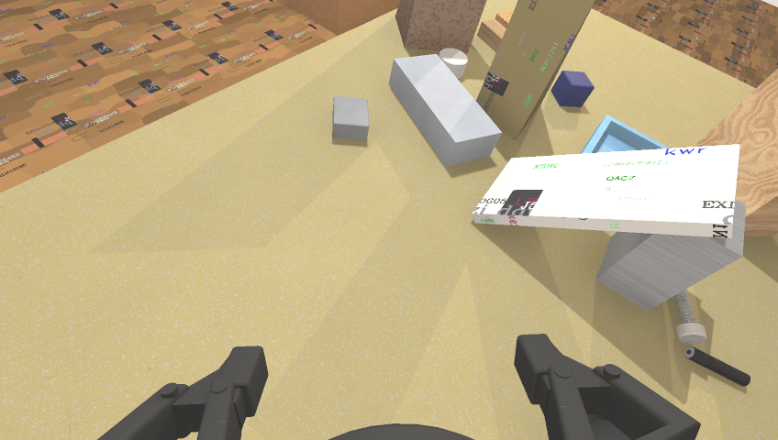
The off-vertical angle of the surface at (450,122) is 90 deg.
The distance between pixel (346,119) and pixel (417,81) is 3.8 in.
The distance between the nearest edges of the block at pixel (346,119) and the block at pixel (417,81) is 1.9 in.
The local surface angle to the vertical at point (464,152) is 0 deg.
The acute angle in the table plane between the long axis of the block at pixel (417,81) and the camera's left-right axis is 65 deg.
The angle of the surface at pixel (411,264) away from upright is 90 deg.
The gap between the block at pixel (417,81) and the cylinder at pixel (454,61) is 0.7 in.
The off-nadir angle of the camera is 37 deg.
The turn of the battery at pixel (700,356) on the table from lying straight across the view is 27 deg.
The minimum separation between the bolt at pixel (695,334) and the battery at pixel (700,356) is 0.2 in.
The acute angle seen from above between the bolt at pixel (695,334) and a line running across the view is 77 deg.
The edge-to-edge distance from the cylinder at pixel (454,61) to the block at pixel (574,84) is 4.7 in.
